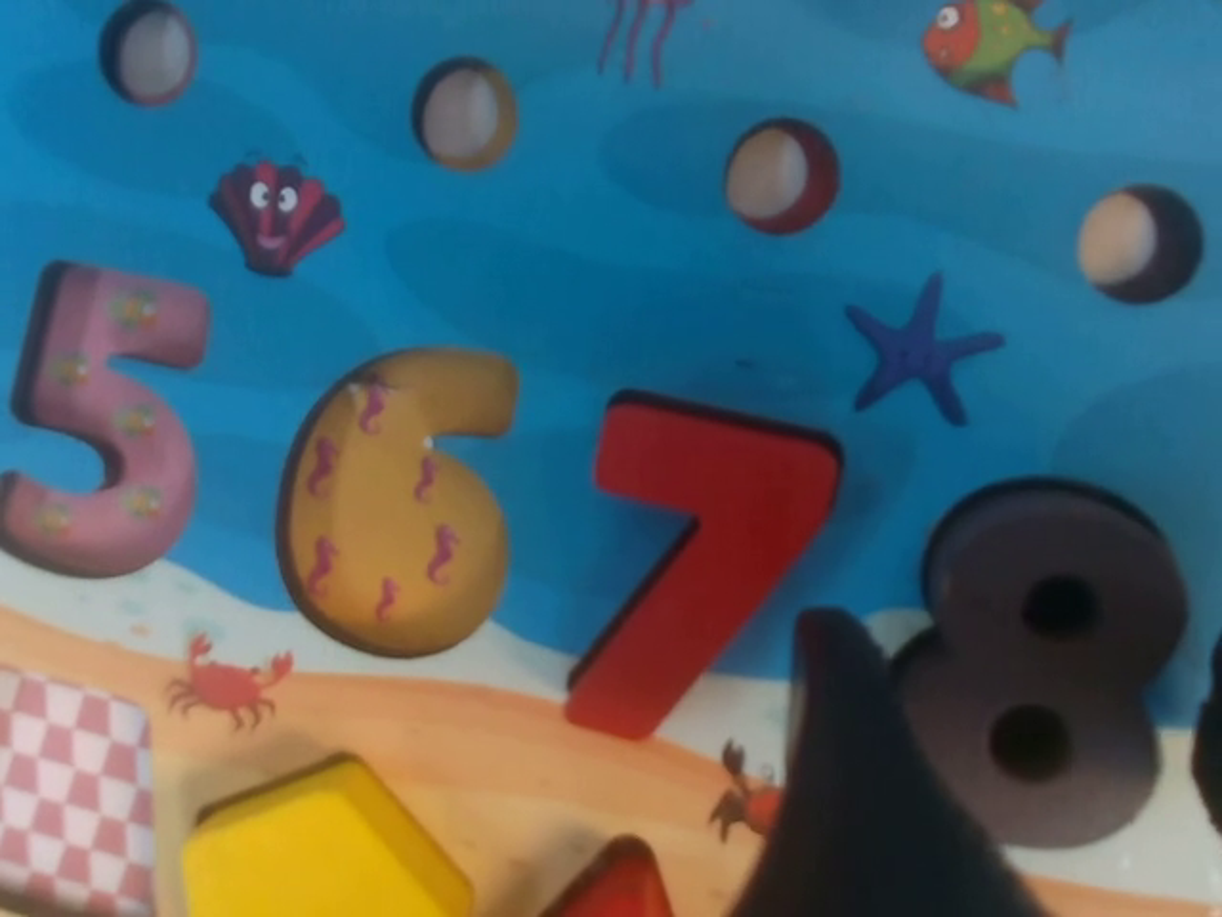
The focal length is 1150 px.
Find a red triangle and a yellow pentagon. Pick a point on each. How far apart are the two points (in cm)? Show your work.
Red triangle: at (621, 883), depth ~ 14.1 cm
Yellow pentagon: at (312, 845), depth ~ 14.2 cm
Gap across the image ~ 3.8 cm
Depth gap = 14.2 - 14.1 = 0.1 cm
Distance = sqrt(gap across the image**2 + depth gap**2) = sqrt(3.8**2 + 0.1**2) = 3.8 cm
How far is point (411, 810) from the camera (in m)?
0.147
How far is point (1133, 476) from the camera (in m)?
0.127
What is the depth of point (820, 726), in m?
0.089
